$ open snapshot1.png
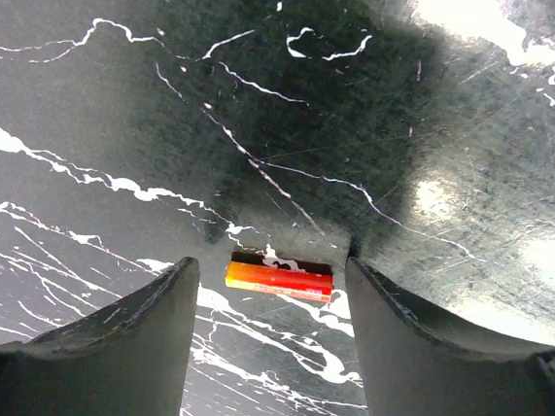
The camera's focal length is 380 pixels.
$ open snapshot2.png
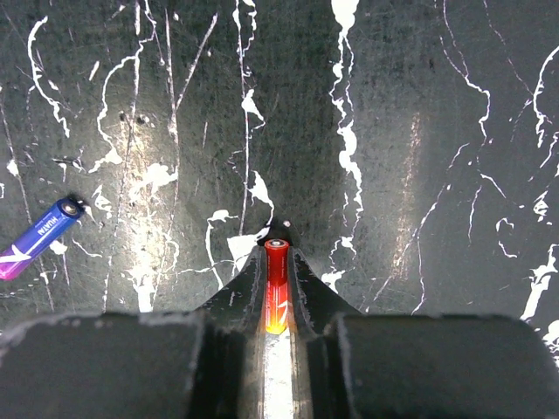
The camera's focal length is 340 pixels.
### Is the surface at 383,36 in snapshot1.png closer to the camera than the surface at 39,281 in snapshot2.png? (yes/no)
yes

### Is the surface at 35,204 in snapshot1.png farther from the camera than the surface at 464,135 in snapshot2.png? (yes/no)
yes

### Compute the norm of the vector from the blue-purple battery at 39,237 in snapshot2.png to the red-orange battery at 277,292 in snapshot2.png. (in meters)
~0.097 m

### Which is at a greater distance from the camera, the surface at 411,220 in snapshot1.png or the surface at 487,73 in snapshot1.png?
the surface at 411,220 in snapshot1.png

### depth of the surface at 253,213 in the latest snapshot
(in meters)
~0.145 m

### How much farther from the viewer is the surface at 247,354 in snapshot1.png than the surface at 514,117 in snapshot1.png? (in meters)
~0.086 m

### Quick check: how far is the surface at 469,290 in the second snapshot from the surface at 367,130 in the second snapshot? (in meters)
~0.096 m

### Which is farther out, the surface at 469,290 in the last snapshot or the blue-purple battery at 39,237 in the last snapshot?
the surface at 469,290 in the last snapshot

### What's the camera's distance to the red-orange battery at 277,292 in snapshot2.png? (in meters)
~0.144 m

